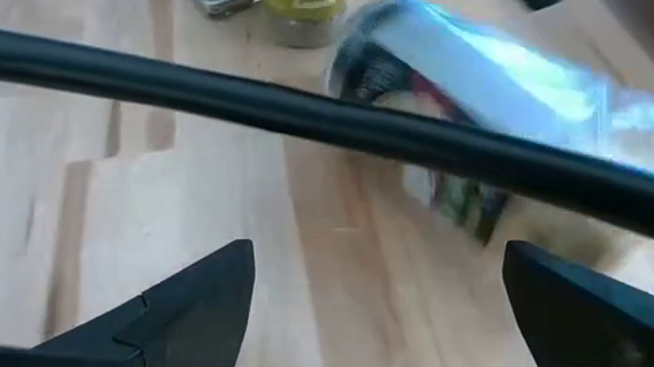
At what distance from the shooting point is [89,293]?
14.6 centimetres

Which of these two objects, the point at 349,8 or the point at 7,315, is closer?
the point at 7,315

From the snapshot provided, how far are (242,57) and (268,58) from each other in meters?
0.012

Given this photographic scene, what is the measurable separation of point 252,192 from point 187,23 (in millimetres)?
109

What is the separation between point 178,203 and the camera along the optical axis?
167 mm

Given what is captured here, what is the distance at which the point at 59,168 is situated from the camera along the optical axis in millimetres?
173

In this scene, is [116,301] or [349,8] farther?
[349,8]

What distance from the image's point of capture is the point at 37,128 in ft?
0.601

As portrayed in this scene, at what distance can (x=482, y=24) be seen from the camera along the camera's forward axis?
23.6cm

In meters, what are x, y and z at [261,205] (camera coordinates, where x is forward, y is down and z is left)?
(0.168, 0.008, 0.025)

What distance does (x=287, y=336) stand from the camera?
142 mm

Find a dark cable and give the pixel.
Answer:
(306, 108)

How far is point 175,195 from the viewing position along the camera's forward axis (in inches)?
6.64

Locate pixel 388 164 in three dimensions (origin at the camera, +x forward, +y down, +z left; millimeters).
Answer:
(181, -8, -26)

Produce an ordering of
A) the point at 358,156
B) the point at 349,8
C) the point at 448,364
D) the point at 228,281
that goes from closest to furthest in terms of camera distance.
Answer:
the point at 228,281, the point at 448,364, the point at 358,156, the point at 349,8

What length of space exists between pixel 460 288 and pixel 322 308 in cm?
5.0

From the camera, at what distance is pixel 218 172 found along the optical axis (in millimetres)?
175

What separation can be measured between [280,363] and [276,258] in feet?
0.117
